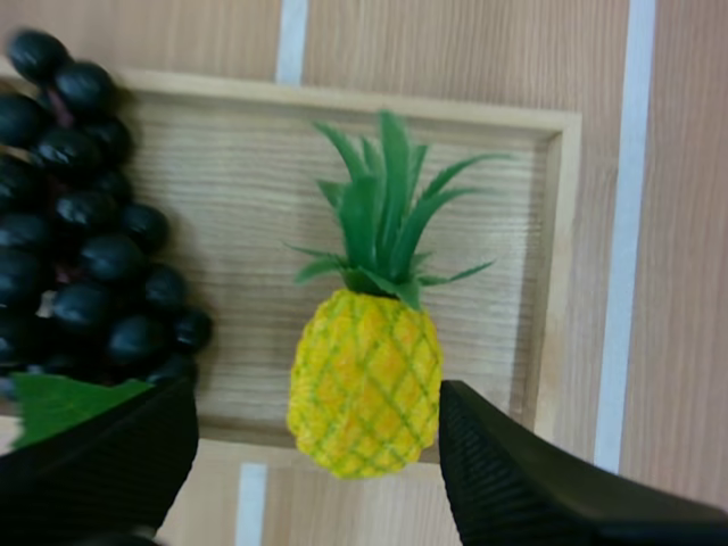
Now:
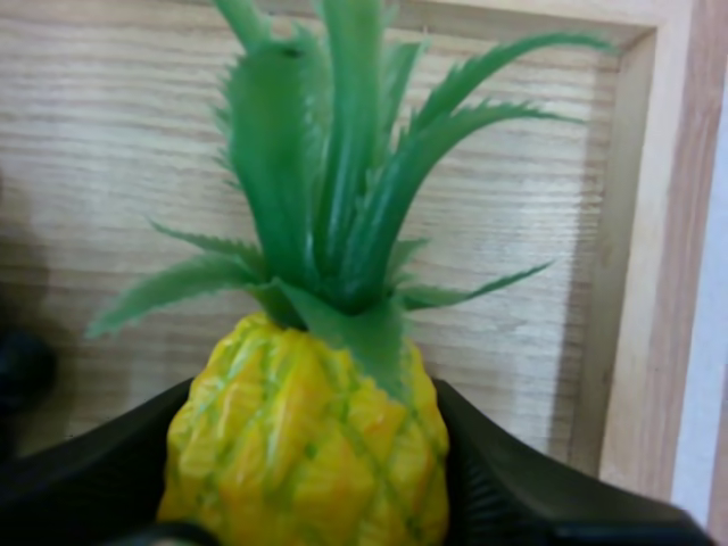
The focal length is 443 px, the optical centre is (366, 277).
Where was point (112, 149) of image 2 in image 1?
[245, 200]
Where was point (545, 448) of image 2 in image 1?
[509, 384]
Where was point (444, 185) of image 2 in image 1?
[443, 220]
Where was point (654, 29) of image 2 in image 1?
[561, 131]
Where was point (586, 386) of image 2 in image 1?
[533, 342]
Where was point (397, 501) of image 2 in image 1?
[416, 374]
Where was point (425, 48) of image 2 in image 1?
[430, 140]
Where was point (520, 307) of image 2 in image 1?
[491, 294]
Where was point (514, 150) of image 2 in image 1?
[485, 198]
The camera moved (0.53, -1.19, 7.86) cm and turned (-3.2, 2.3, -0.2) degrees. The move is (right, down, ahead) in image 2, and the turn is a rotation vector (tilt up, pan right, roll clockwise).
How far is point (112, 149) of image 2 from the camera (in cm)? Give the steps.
Match in image 1: (245, 200)
Lens distortion: small
Corrected for the turn = (245, 200) rotated by (3.2, -2.3, 0.2) degrees = (224, 173)
Shift in x = 224 − 112 = 112 px
Pixels from centre = 224 − 366 = -142 px
Depth = (focal length × move right − pixels from centre × move ahead) / shift = (443 × 0.53 − (-142) × 7.86) / 112 = (234.79 − (-1116.12)) / 112 = 1350.91 / 112 = 12.1 cm
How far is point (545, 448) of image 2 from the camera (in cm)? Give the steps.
Match in image 1: (509, 384)
Lens distortion: small
Corrected for the turn = (509, 384) rotated by (3.2, -2.3, 0.2) degrees = (488, 357)
Shift in y = 357 − 448 = -91 px
Pixels from centre = 357 − 277 = 80 px
Depth = (focal length × move down − pixels from centre × move ahead) / shift = (443 × (-1.19) − 80 × 7.86) / (-91) = (-527.17 − 628.8) / (-91) = -1155.97 / (-91) = 12.7 cm
